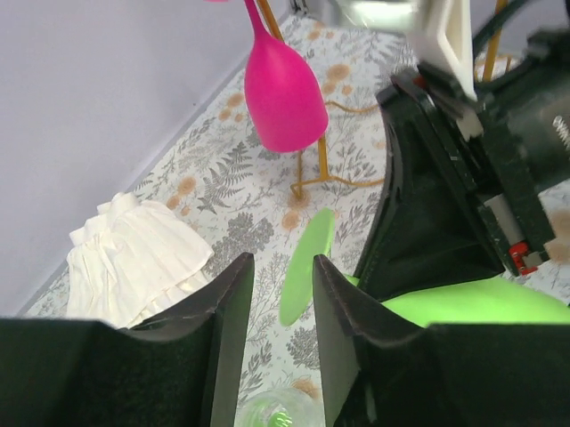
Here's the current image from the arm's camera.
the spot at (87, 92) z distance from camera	0.60 metres
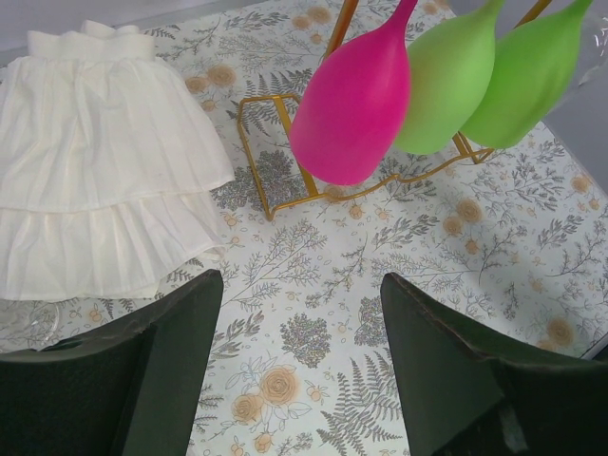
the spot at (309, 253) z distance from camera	0.47 metres
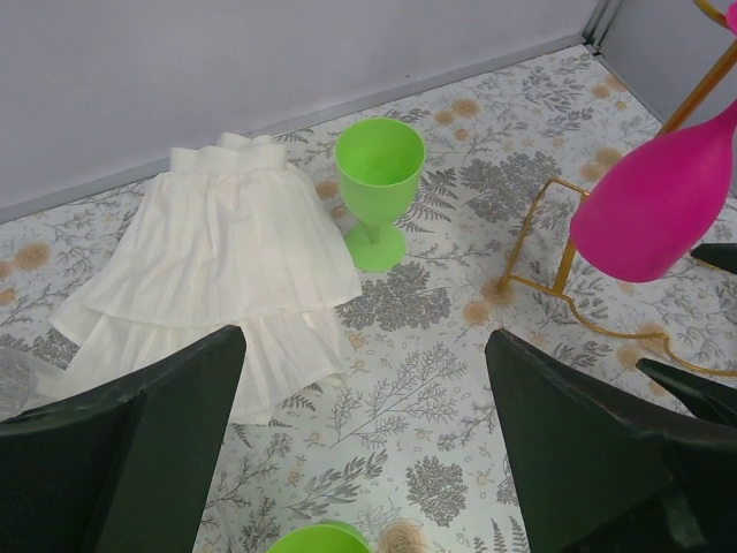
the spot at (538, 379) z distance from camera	0.11 metres
